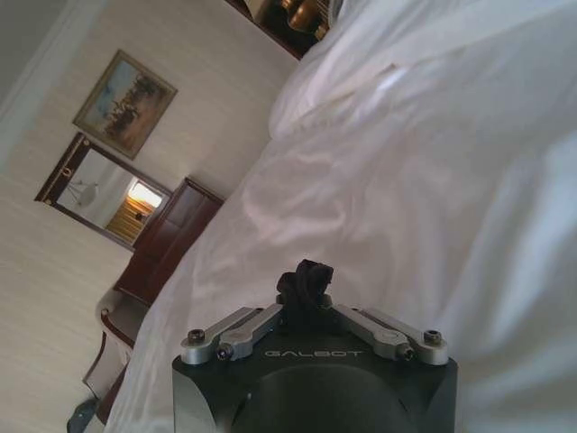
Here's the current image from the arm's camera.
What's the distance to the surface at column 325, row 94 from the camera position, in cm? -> 83.6 centimetres
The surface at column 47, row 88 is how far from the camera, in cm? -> 308.7 centimetres
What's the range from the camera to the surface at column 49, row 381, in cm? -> 343.5 centimetres
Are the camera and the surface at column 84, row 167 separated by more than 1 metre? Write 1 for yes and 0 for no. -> 1
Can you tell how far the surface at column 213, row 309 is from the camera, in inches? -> 26.1 inches
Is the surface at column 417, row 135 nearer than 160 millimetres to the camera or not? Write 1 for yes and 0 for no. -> 0
